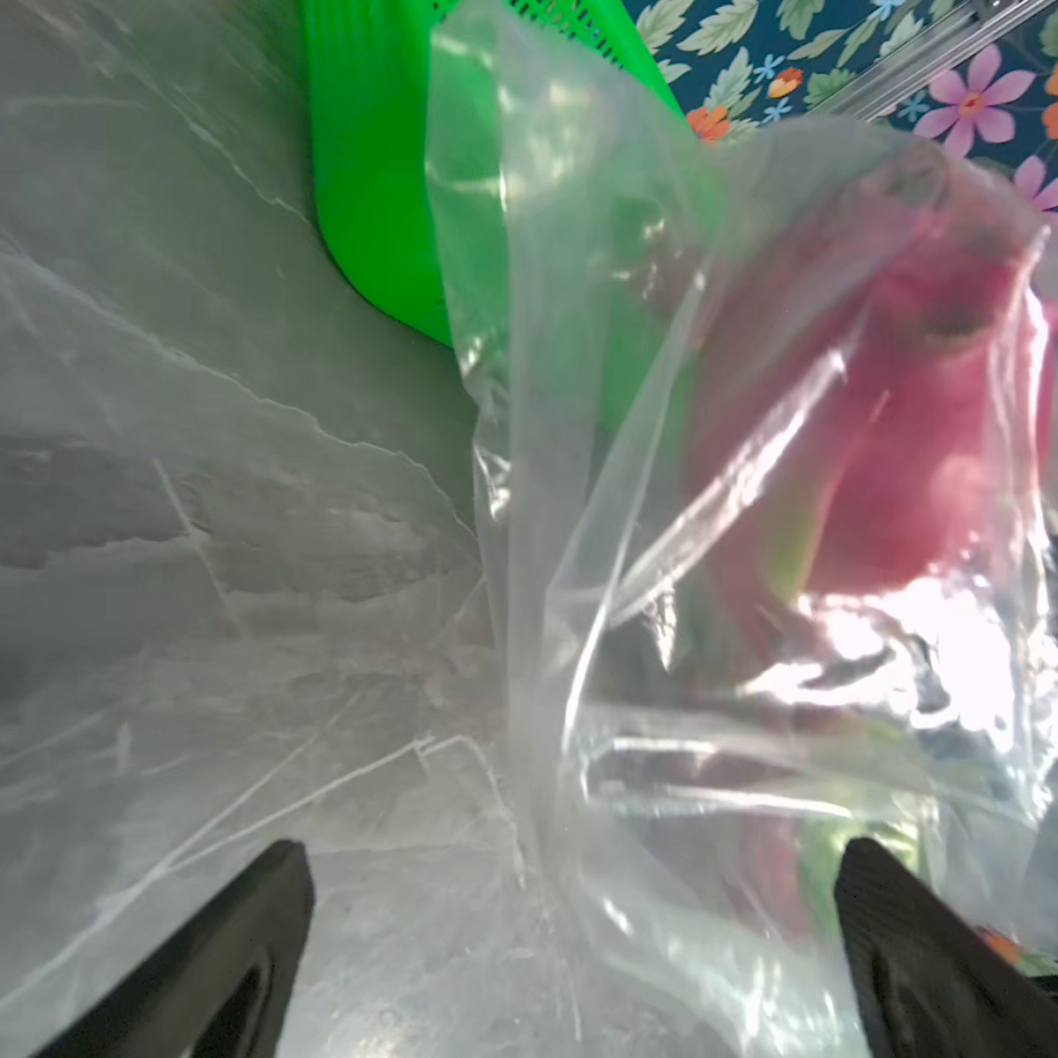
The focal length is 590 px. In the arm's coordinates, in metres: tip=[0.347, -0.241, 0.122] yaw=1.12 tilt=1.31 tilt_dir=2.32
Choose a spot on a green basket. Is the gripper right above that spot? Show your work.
Green basket: at (376, 258)
Spot straight below the gripper: (238, 917)
Error right in the image ≈ -0.035 m (measured parallel to the ground, though from here the point appears right of the landing spot)
Error up in the image ≈ 0.201 m
Image right, in the arm's axes = (cos(yaw), sin(yaw)) = (cos(1.12), sin(1.12)) = (0.436, 0.900)
Image up, in the arm's axes = (-sin(yaw), cos(yaw)) = (-0.900, 0.436)
Move = error right * image right + error up * image up = -0.035 * (0.436, 0.900) + 0.201 * (-0.900, 0.436) = (-0.196, 0.056) m
New position = tip + move = (0.347, -0.241) + (-0.196, 0.056) = (0.151, -0.185) m
Length of the move = sqrt((-0.196)^2 + 0.056^2) = 0.204 m
Lined up (within 0.02 m)? 0.204 >= 0.02, so no
